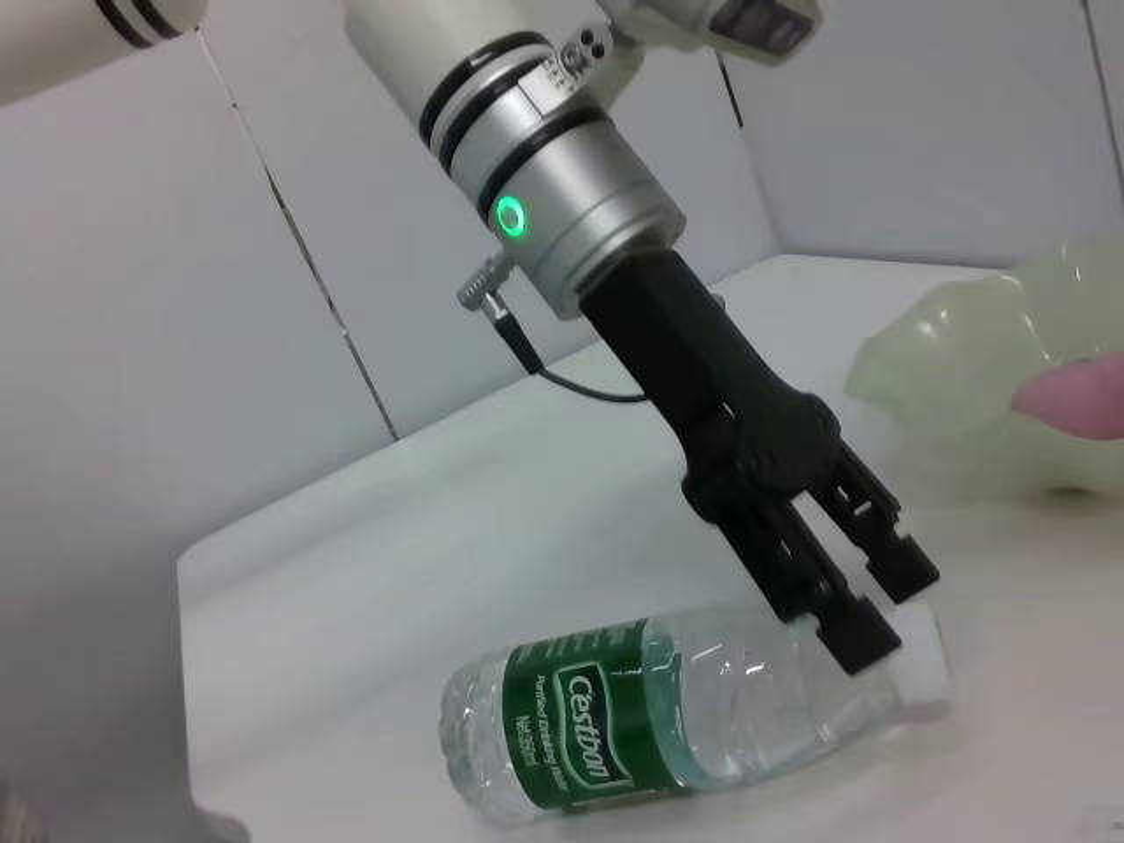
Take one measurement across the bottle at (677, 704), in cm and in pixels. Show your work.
Actual span ≈ 18.5 cm
Edges: (443, 744), (946, 659)
Span in the image = √((946 − 443)² + (744 − 659)²) = 510 px
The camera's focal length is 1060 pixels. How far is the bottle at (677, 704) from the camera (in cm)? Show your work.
Depth = focal length × actual span ÷ span in the image = 1060 × 18.5 ÷ 510 = 38.5 cm
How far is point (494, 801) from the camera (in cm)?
39.8
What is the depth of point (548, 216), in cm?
36.7
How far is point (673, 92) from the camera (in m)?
0.95
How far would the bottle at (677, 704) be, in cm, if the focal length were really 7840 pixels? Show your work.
Depth = focal length × actual span ÷ span in the image = 7840 × 18.5 ÷ 510 = 284.4 cm
